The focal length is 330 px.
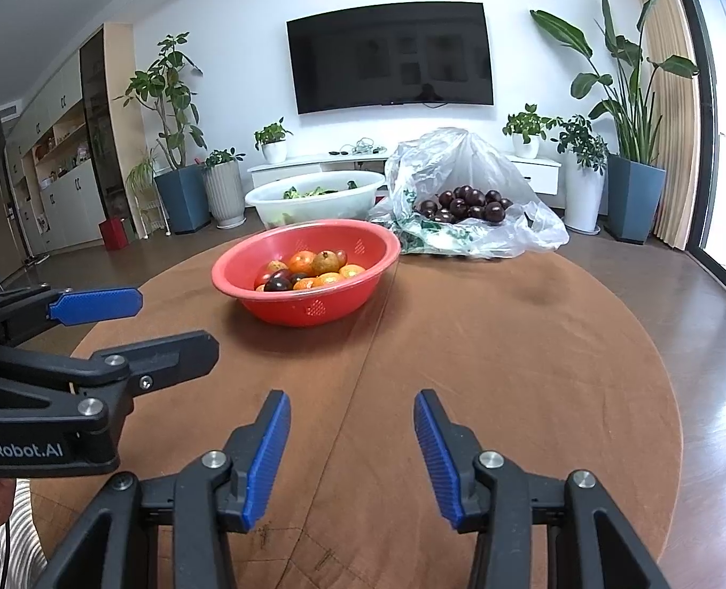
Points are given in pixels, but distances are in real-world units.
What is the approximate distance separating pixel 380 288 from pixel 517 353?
0.557 ft

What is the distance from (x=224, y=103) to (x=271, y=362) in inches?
102.49

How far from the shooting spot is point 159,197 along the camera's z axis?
2.31m

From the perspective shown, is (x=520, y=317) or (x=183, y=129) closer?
(x=520, y=317)

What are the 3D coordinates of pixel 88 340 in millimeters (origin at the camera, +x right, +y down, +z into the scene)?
(-368, 55, 323)

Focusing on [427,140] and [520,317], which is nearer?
[520,317]

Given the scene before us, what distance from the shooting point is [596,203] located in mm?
1647

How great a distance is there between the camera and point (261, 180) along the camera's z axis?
214.5 centimetres

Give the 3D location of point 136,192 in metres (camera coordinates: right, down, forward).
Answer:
(-2.060, -0.977, 2.387)

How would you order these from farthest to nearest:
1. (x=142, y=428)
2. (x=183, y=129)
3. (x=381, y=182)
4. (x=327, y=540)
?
(x=183, y=129) > (x=381, y=182) > (x=142, y=428) > (x=327, y=540)

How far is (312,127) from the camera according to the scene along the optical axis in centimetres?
215.4

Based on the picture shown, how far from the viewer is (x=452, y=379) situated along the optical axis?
0.781ft

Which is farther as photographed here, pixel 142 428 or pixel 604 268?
pixel 604 268

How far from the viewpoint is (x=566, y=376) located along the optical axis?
0.735 ft

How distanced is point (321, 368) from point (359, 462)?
0.10 metres

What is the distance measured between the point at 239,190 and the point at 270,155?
399mm

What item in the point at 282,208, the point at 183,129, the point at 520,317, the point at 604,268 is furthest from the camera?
the point at 183,129

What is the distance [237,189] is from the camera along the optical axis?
227.9cm

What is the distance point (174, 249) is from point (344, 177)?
2.07 metres

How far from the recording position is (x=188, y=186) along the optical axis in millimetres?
2225

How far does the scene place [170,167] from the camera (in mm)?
2272

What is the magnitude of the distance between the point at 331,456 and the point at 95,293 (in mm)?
174

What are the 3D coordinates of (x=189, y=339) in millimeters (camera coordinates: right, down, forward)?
(-65, 16, 109)
